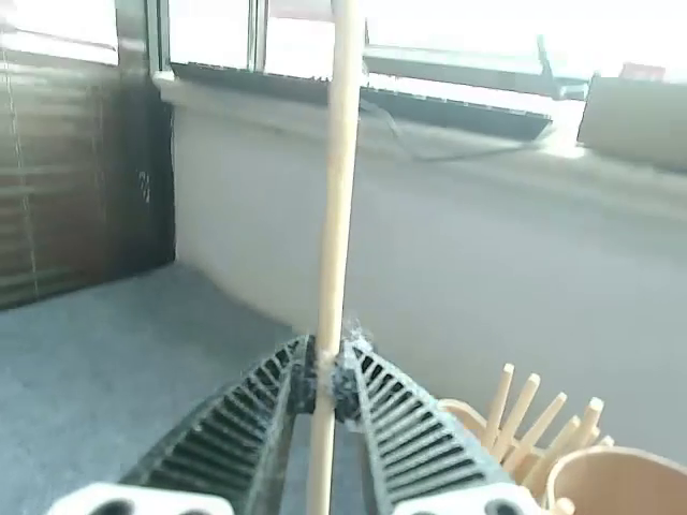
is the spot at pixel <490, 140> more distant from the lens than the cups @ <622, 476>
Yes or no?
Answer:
Yes
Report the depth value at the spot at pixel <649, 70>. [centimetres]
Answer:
About 35.4 centimetres
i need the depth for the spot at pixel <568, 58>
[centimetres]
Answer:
About 69.9 centimetres
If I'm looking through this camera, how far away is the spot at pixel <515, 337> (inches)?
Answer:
About 17.7 inches
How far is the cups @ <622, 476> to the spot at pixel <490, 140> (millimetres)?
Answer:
About 267 millimetres
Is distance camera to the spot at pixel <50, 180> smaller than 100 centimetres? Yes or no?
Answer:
Yes
